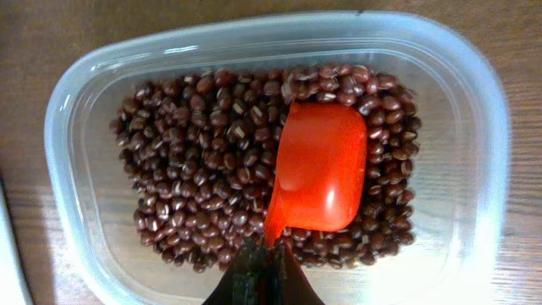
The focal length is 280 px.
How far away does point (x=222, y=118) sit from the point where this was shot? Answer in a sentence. From the viewpoint of this photo, point (x=222, y=118) is 11.5 centimeters away.
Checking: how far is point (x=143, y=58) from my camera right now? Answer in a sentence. Relative to the camera, point (x=143, y=58) sits at a depth of 16.8 centimeters.
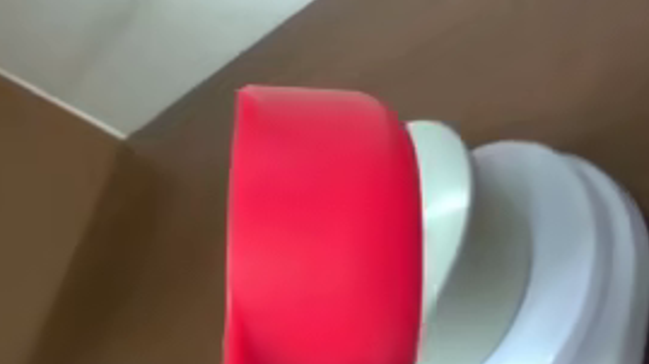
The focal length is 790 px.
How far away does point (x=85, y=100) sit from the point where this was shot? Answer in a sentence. From the viewpoint of this photo, point (x=85, y=100) is 108.0 centimeters away.
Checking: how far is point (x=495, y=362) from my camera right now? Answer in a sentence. Relative to the camera, point (x=495, y=362) sits at a depth of 30.0 centimeters.
